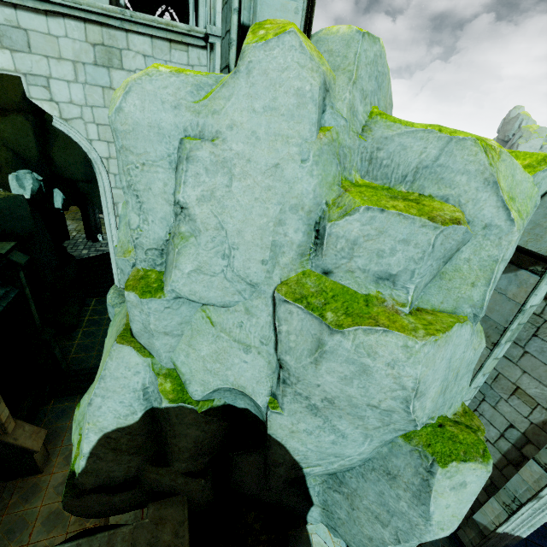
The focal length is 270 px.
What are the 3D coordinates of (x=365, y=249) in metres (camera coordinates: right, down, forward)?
(1.12, -0.30, 3.34)

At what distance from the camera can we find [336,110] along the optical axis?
3584 mm

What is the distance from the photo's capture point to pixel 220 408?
4.96m

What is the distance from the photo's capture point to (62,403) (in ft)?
50.3

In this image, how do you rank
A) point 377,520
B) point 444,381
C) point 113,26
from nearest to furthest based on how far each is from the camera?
point 444,381 → point 377,520 → point 113,26

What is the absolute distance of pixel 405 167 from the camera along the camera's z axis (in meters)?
3.68

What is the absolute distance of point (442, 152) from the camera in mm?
3506

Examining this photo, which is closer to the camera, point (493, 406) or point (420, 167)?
point (420, 167)

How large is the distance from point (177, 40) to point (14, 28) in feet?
11.0

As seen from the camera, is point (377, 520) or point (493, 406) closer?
point (377, 520)

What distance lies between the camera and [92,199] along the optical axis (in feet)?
63.5

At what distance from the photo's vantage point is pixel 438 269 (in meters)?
3.52

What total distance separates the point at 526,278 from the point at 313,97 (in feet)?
14.3

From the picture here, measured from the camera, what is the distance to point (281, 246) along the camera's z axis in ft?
12.2

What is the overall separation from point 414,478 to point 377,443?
600mm

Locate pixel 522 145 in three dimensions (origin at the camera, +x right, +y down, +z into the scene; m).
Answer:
(48.17, -24.70, 52.88)

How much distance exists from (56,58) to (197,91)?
5703mm

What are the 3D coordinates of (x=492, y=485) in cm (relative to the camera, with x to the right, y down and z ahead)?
(426, 413, 532)

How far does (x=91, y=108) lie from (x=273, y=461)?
8952 millimetres

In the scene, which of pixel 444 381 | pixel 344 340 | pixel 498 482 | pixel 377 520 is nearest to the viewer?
pixel 344 340

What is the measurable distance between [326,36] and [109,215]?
738cm

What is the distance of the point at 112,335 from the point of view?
16.5ft

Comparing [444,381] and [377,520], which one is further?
[377,520]
